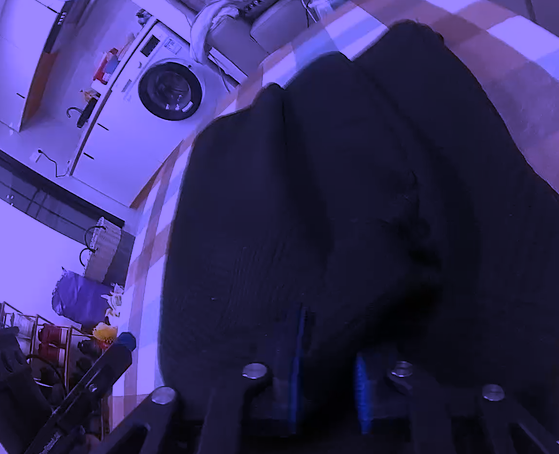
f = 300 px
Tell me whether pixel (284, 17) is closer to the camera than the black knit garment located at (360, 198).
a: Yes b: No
b
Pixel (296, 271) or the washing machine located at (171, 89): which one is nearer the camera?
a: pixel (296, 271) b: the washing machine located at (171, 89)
a
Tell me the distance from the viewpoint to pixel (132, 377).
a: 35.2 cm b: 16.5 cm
a
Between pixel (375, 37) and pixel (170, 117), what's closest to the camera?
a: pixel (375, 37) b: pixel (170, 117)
a
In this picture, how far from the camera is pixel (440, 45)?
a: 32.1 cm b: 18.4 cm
b
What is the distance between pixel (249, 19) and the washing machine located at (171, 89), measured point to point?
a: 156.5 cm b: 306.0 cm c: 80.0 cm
c
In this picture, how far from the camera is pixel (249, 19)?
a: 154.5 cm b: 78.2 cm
a
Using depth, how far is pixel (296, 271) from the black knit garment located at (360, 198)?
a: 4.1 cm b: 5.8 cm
b
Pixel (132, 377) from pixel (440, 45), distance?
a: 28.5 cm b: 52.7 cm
b
